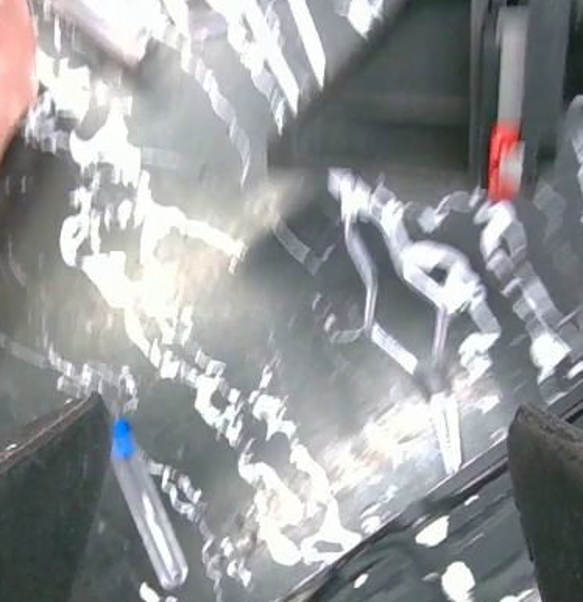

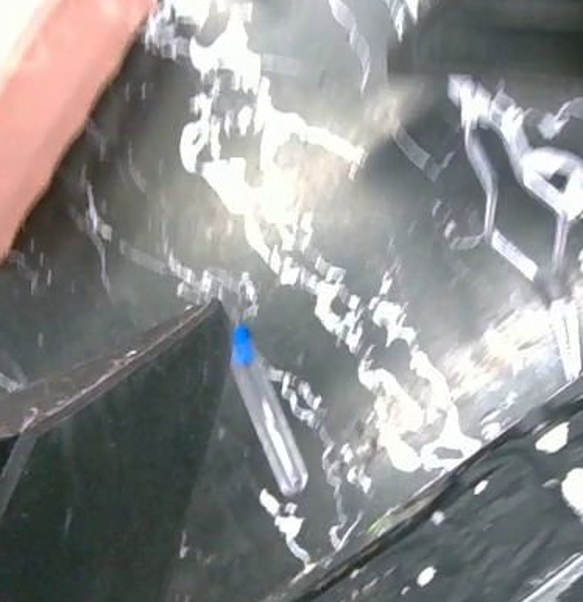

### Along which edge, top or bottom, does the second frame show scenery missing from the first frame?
bottom

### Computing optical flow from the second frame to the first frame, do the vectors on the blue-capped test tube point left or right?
left

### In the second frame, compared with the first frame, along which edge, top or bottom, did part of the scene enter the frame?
bottom

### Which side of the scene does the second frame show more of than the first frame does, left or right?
left

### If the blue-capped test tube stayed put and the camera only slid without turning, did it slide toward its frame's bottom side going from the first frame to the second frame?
yes

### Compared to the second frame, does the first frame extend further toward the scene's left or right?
right

